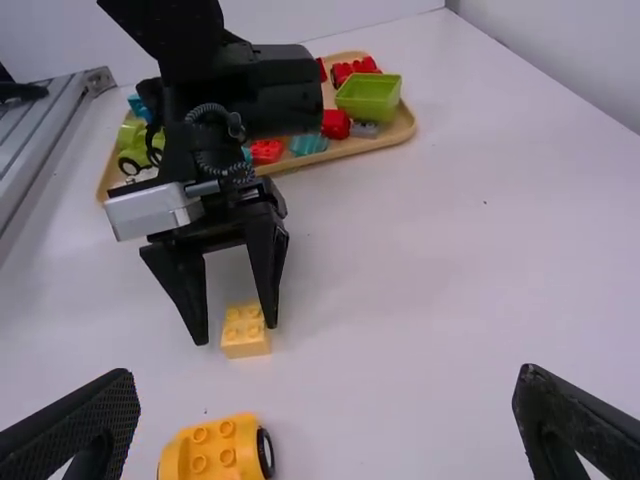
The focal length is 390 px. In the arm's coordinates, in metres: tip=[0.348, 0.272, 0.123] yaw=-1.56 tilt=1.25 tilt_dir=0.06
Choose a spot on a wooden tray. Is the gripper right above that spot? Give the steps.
Wooden tray: pixel (402, 132)
Where the gripper would land: below the picture
Offset right in the picture ≈ 0.070 m
Offset up in the picture ≈ 0.358 m
Picture right, in the arm's axes = (cos(yaw), sin(yaw)) = (cos(-1.56), sin(-1.56)) = (0.011, -1.000)
Picture up, in the arm's axes = (-sin(yaw), cos(yaw)) = (1.000, 0.011)
Move = offset right · picture right + offset up · picture up = 0.070 · (0.011, -1.000) + 0.358 · (1.000, 0.011) = (0.359, -0.066) m
New position = tip + move = (0.348, 0.272) + (0.359, -0.066) = (0.707, 0.206) m
Length of the move = √(0.359² + (-0.066)²) = 0.365 m
Lined up (within 0.02 m)? 0.365 ≥ 0.02, so no
